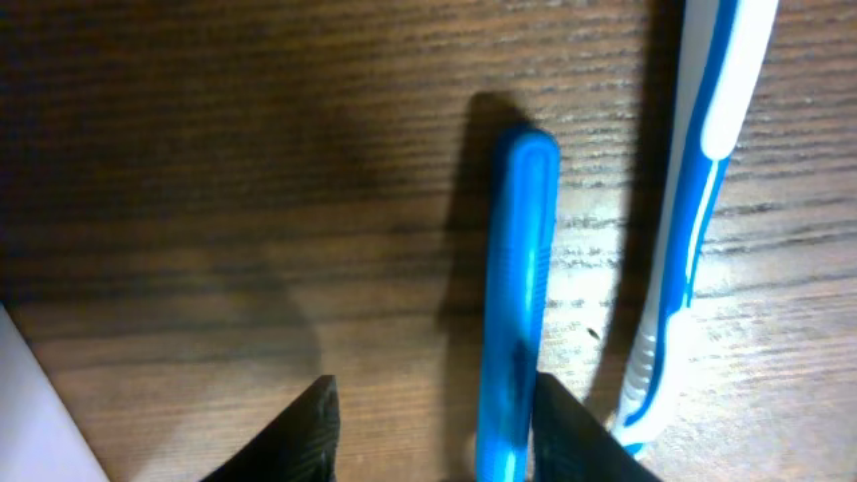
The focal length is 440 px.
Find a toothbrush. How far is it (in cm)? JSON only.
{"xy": [528, 151], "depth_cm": 7.4}
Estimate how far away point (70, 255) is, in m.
0.088
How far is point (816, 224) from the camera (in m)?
0.093
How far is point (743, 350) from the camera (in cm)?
10.8
